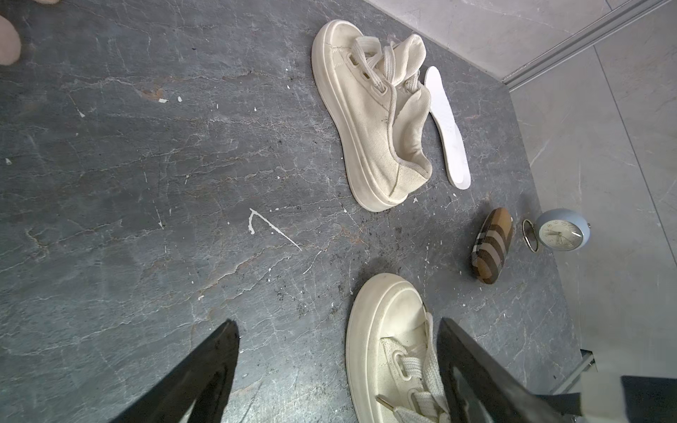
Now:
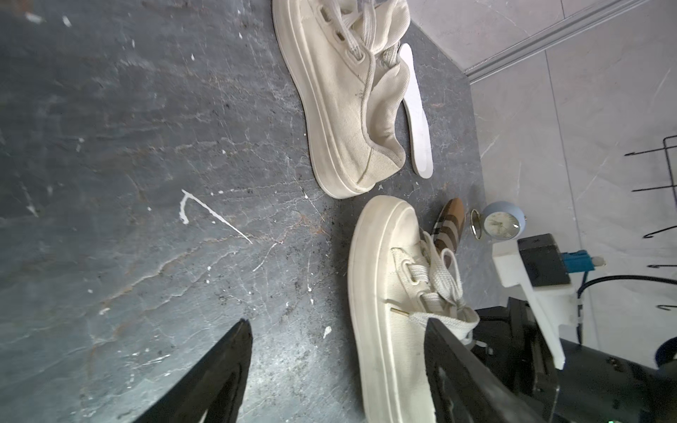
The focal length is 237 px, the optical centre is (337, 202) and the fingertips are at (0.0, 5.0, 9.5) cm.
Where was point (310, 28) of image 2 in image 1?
[342, 72]
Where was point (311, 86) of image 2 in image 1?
[345, 118]
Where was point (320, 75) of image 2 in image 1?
[351, 108]
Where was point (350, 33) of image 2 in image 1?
[373, 72]
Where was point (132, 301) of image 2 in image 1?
[217, 292]
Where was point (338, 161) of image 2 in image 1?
[371, 178]
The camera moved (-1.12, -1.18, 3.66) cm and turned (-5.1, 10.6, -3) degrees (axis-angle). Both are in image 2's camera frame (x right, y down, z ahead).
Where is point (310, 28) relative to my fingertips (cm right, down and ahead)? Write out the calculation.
Match in image 1: (342, 72)
Lens distortion: small
Without the rotation = (342, 72) rotated by (5.1, -10.6, 3) degrees = (305, 41)
Disparity in y = 41 − 28 = 13 px
Pixels from centre = 41 − 202 = -161 px
Depth = (focal length × move down − pixels from centre × move ahead) / disparity = (237 × (-1.18) − (-161) × 3.66) / 13 = (-279.66 − (-589.26)) / 13 = 309.6 / 13 = 23.8 cm
Right of the camera ≈ -2.7 cm
Down from the camera ≈ -16.4 cm
From the fingertips = (right, down, depth) − fingertips = (-2.7, -16.4, 23.8) − (0.0, 5.0, 9.5) = (-2.7, -21.4, 14.3) cm
Would closing now pinch that exact spot? no
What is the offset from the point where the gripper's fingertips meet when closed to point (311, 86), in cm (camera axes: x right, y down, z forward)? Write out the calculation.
Match in image 1: (345, 118)
Lens distortion: small
Without the rotation = (345, 118) rotated by (5.1, -10.6, 3) degrees = (306, 92)
Disparity in y = 92 − 86 = 6 px, too small to triangulate
Depth by eye ≈ 25.3 cm
Right of the camera ≈ -2.8 cm
Down from the camera ≈ -11.6 cm
From the fingertips = (right, down, depth) − fingertips = (-2.8, -11.6, 25.3) − (0.0, 5.0, 9.5) = (-2.8, -16.6, 15.8) cm
Would closing now pinch that exact spot? no
